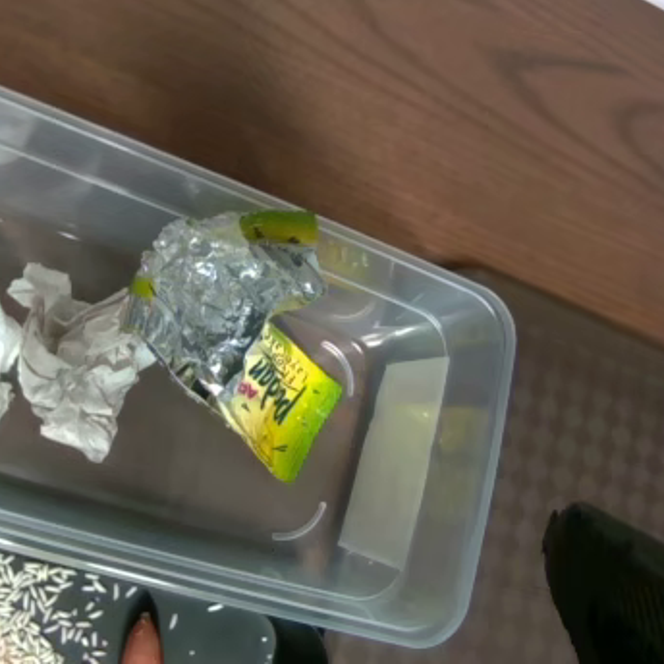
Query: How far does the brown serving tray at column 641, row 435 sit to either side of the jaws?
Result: Right by 24 centimetres
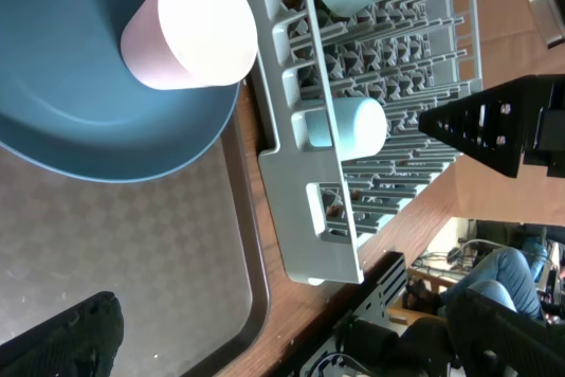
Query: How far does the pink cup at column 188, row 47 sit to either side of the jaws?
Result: Left by 6 centimetres
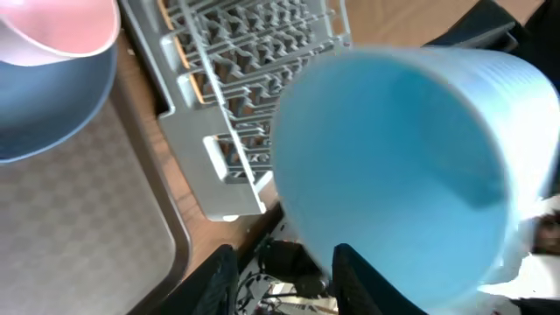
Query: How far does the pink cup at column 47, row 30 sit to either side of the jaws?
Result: Left by 19 centimetres
